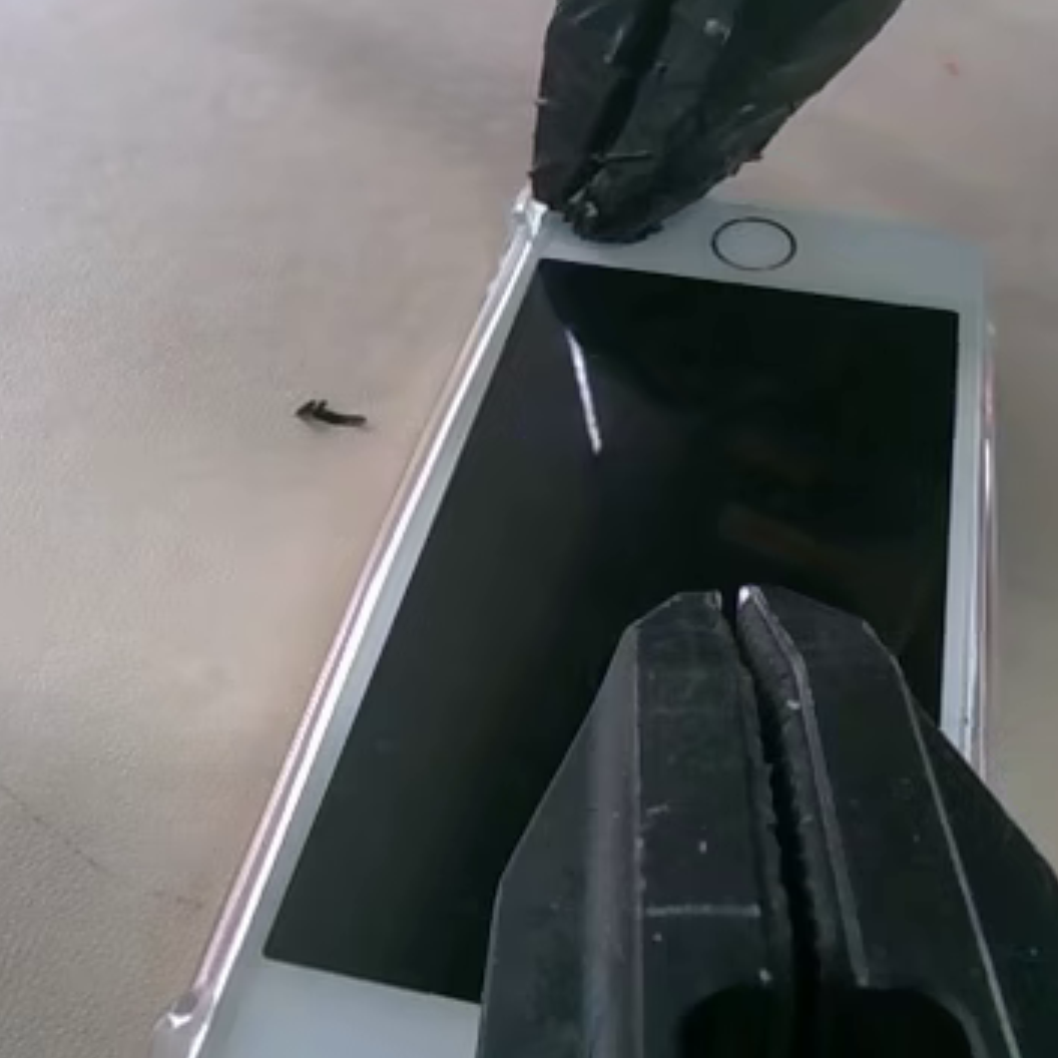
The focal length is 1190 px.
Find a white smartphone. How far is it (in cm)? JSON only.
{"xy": [731, 401], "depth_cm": 13.3}
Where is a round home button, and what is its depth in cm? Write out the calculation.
Location: (752, 244)
Edge pixels: (713, 243), (795, 243)
Size in pixels = 795 - 713 = 82 px
Physical size ≈ 1.0 cm
Depth = focal length × physical size / size in pixels = 1190 × 1.0 / 82 = 14.5 cm
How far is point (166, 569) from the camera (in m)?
0.115
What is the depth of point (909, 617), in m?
0.117
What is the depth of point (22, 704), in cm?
10.5
